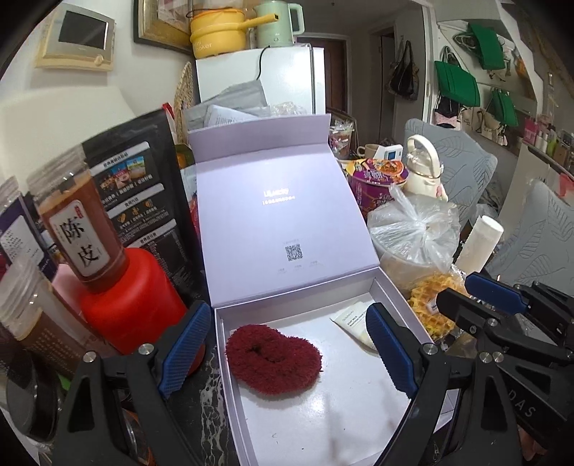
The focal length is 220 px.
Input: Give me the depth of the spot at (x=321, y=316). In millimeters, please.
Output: 288 millimeters, roughly.
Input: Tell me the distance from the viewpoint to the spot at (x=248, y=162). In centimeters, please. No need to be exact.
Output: That's 32 centimeters.
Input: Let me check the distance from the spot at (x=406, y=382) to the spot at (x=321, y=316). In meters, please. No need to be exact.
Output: Close to 0.23 meters.
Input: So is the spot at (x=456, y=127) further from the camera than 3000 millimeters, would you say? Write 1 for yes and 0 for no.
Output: 0
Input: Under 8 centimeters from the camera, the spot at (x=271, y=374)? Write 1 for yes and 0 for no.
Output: 0
